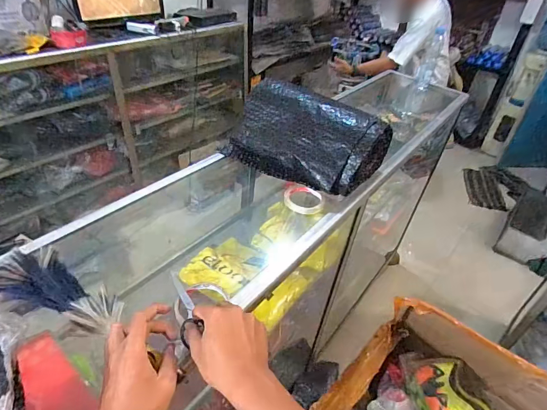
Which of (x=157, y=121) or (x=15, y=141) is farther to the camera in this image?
(x=157, y=121)

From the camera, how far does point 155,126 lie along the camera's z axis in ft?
6.861

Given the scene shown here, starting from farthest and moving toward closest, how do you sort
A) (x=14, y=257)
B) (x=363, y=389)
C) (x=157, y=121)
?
(x=157, y=121), (x=363, y=389), (x=14, y=257)

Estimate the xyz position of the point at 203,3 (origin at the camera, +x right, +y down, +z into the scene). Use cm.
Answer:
(-45.6, -132.4, 233.0)

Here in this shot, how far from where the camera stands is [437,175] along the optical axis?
2716 mm

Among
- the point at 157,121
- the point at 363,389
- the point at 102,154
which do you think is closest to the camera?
the point at 363,389

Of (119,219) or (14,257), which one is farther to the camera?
(119,219)

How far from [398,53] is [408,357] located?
179.8 cm

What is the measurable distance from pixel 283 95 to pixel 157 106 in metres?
1.374

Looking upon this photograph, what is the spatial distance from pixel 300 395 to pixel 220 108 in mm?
1935

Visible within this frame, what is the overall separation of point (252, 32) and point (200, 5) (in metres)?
0.375

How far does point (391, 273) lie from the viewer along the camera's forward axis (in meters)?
2.118

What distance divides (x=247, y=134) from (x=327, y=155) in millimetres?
214

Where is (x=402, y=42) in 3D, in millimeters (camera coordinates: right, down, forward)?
(727, -917, 1996)

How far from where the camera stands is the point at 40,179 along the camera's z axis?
1.688 metres

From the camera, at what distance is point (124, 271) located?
2254mm

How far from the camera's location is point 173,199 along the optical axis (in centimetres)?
263.9

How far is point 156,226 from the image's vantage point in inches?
98.83

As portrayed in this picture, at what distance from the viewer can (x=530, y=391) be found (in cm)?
66.8

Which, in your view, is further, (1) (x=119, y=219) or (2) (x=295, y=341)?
(1) (x=119, y=219)

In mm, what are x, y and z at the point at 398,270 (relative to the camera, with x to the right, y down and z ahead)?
(742, 389, 2114)

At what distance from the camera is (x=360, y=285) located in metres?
1.908

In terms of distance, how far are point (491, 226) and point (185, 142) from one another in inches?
81.71
